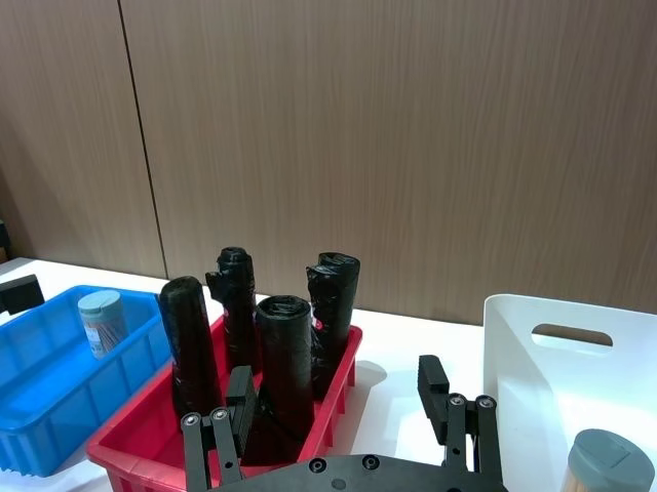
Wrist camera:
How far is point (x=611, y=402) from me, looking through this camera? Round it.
approx. 17 in
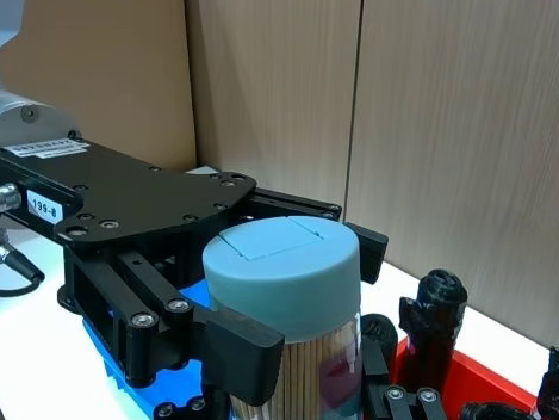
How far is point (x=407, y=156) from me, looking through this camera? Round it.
approx. 24 in
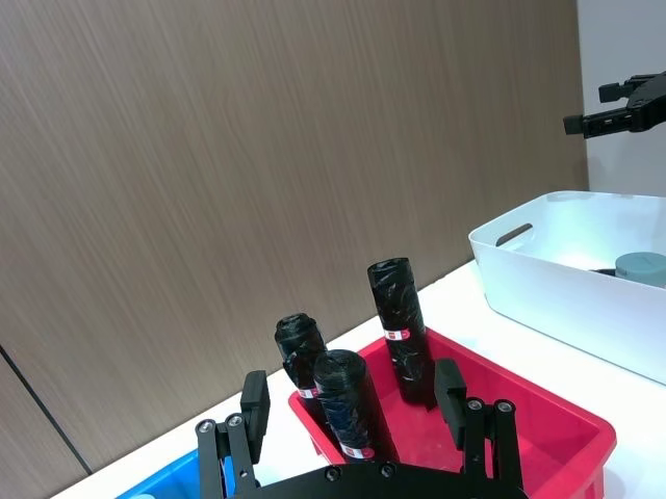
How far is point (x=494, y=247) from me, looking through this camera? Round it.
approx. 20 in
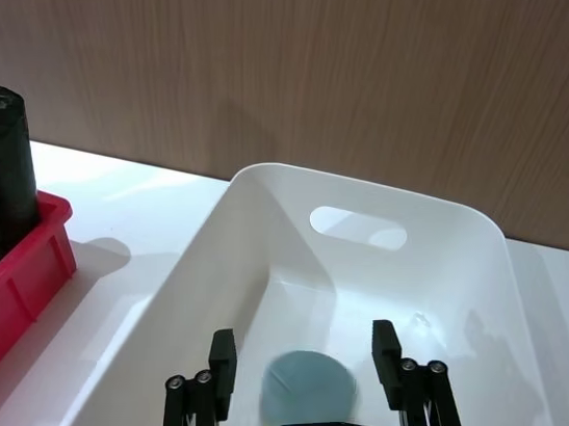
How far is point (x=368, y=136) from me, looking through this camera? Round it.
approx. 16 in
